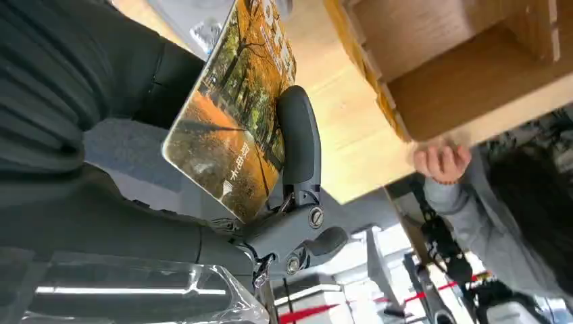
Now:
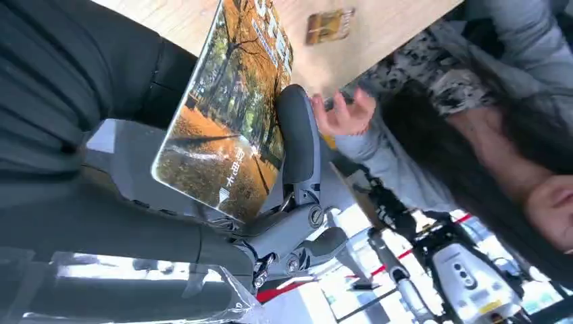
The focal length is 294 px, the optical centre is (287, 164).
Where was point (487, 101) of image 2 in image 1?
out of view
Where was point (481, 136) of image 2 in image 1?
out of view
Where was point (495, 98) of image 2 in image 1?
out of view
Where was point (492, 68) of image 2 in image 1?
out of view
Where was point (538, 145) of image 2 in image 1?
out of view
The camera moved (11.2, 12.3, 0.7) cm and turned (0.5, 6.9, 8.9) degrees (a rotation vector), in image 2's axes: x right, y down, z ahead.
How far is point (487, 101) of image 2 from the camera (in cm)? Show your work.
Same point in image 1: out of view, so can't triangulate
Depth by eye ≈ 59.1 cm
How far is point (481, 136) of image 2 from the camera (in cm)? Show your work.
Same point in image 1: out of view, so can't triangulate
Depth by eye ≈ 58.8 cm
